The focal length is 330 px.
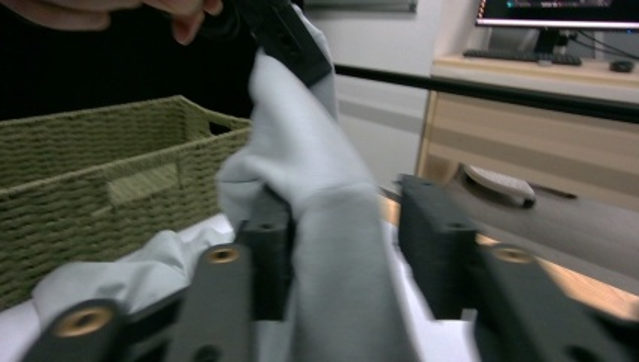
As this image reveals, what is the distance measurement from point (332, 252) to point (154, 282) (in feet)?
1.085

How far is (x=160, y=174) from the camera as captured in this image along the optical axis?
40.6 centimetres

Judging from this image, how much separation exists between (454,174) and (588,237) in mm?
724

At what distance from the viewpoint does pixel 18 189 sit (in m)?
0.302

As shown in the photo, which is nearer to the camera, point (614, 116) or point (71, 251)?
point (71, 251)

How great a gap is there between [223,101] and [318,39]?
149.5 cm

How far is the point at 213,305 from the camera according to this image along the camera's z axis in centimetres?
5.3

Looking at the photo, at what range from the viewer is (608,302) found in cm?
38.4

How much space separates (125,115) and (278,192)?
59.2 cm

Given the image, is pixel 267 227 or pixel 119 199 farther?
pixel 119 199

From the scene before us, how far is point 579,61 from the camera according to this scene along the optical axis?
1.260 metres

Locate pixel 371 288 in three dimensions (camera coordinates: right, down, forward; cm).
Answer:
(1.2, 2.6, 7.7)

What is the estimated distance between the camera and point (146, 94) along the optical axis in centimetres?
128.3

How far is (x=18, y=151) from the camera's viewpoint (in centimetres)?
48.3

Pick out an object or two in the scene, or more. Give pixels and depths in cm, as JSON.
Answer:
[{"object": "woven wall", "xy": [91, 187], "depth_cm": 34.6}]

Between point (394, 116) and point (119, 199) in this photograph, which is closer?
point (119, 199)

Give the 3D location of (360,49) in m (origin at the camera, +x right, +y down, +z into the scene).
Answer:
(0.191, -0.597, 1.486)

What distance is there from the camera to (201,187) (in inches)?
17.80
